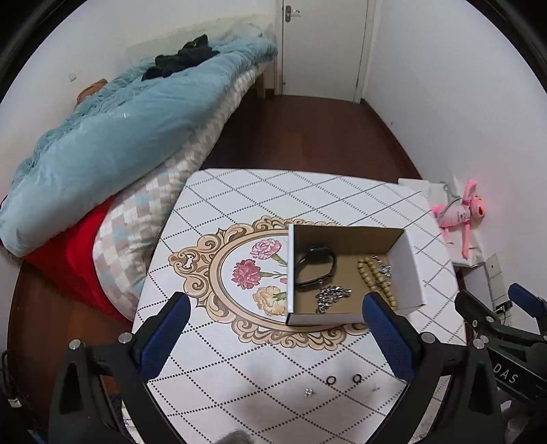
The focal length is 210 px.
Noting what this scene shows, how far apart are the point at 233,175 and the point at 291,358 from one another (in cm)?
36.7

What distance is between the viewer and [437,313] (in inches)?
10.16

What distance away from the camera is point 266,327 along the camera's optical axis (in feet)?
0.862

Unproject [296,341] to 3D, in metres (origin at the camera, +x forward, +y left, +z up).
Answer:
(0.252, -0.028, -0.145)

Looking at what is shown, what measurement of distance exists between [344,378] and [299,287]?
148mm

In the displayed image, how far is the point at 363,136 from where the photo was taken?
1.416m

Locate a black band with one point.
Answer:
(315, 268)

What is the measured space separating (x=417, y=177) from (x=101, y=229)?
4.848 ft

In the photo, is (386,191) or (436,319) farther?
(386,191)

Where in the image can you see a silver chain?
(332, 295)

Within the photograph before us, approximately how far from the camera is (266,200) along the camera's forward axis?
392mm

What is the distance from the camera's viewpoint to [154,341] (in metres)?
0.067

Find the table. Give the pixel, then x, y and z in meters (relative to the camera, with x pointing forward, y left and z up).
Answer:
(239,198), at (0.396, 0.068, 0.065)

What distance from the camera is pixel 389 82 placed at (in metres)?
1.193

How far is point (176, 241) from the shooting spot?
0.338 m

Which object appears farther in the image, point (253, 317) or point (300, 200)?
point (300, 200)

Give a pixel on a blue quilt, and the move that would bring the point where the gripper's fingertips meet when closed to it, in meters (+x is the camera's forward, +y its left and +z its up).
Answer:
(120, 137), offset (0.177, 0.317, 0.229)

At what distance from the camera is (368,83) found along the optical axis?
1.578m

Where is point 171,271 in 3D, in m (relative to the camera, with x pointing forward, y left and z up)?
(0.306, 0.168, -0.063)

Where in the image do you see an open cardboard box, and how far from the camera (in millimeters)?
(407, 270), 256 millimeters

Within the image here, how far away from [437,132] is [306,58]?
1475 mm
